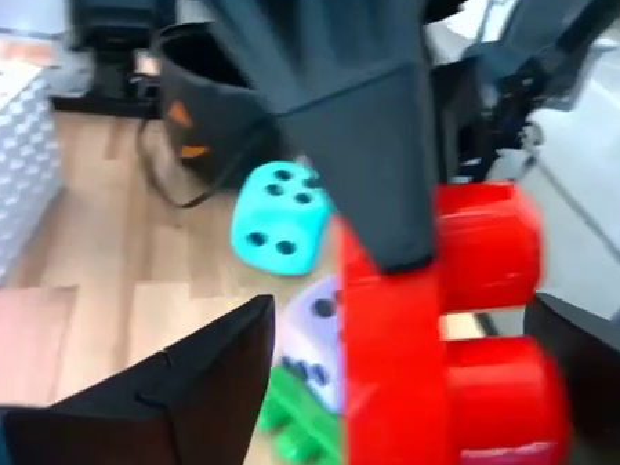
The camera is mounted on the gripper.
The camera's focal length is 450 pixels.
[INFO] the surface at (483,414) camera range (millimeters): 78
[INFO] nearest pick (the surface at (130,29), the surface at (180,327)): surface at (180,327)
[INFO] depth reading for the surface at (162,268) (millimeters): 424
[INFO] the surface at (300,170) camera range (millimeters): 441
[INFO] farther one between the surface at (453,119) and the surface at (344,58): surface at (453,119)
